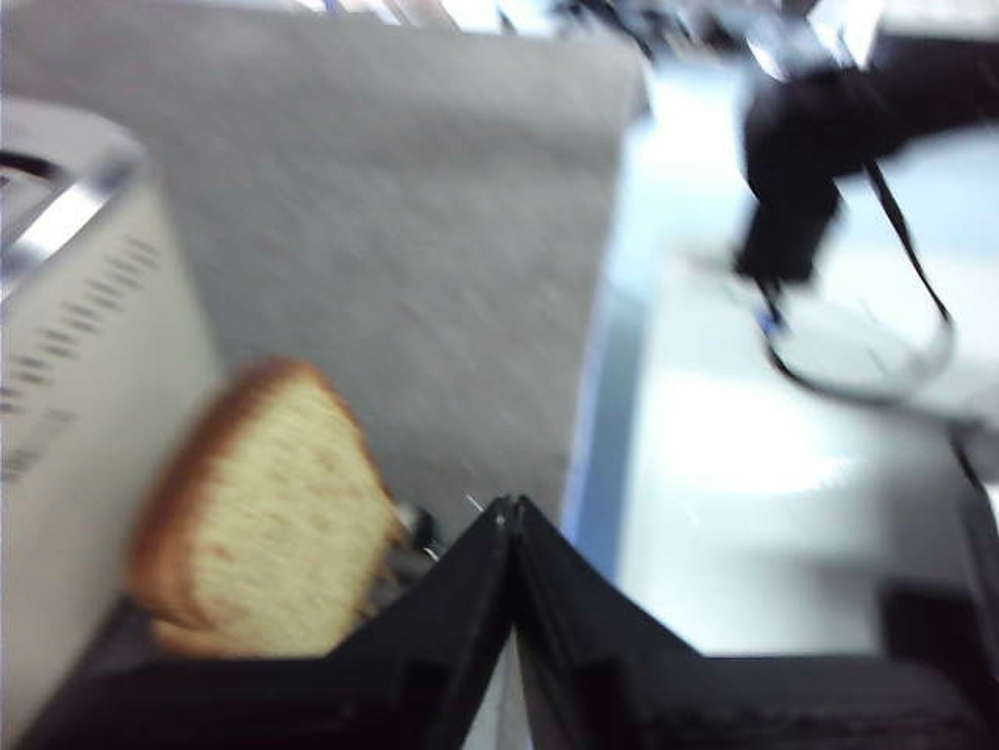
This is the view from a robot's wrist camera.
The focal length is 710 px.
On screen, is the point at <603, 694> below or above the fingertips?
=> The point at <603, 694> appears below the fingertips in the image.
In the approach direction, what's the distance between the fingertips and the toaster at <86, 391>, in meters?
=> 0.13 meters in the pointing direction.
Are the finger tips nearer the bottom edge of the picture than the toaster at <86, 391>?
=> Yes.
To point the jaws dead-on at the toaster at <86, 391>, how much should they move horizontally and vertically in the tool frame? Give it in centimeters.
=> You'd move 16 centimeters left and 3 centimeters down.
